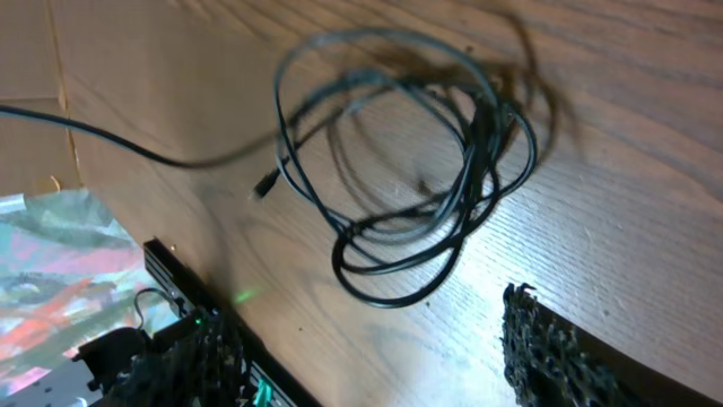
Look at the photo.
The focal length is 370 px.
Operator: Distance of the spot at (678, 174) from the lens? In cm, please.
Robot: 17.9 cm.
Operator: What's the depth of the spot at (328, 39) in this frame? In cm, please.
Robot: 28.9 cm.
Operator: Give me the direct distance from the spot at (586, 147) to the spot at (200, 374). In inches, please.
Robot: 8.3 in.
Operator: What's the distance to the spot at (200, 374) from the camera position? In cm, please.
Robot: 7.8 cm.
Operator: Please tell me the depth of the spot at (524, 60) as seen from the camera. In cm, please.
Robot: 20.8 cm.
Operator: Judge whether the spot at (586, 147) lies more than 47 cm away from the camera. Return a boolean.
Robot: False
